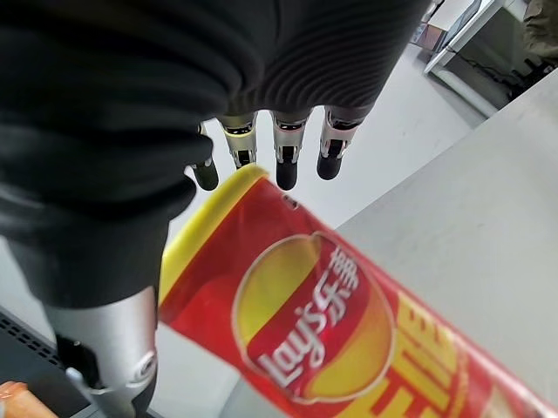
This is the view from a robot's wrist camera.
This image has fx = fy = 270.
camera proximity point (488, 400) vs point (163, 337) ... point (488, 400)
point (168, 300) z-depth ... 8.4 cm
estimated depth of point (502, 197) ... 29.7 cm
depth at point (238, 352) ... 8.2 cm
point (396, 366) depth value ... 8.9 cm
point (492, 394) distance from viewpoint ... 9.4 cm
